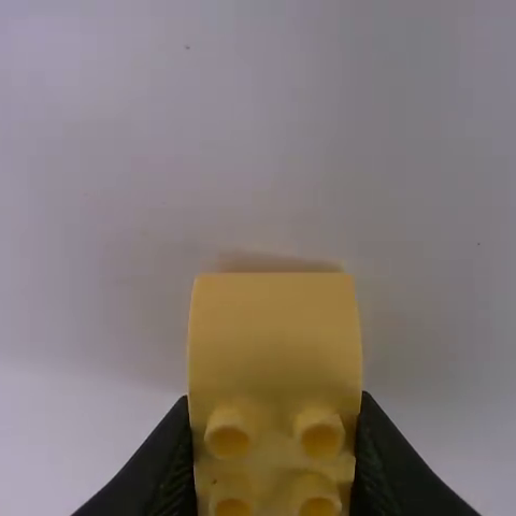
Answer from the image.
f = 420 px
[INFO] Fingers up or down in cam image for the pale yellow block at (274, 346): Up
